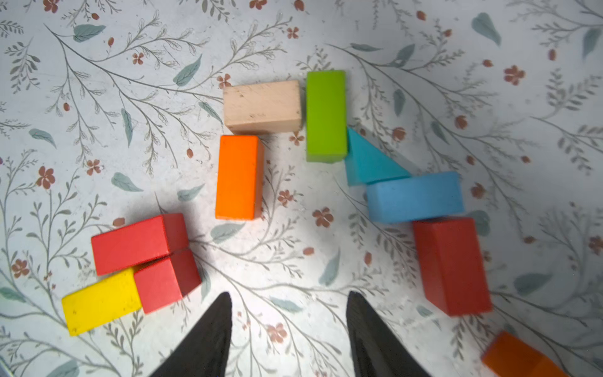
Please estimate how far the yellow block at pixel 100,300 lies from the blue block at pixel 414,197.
23.6 cm.

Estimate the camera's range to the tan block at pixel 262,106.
16.1 cm.

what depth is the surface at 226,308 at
7.8 cm.

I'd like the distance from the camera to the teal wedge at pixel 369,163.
15.3 cm.

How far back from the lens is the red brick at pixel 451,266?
14.5 cm.

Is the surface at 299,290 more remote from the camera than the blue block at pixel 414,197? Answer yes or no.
Yes.

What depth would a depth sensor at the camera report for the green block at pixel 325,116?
15.7 cm.

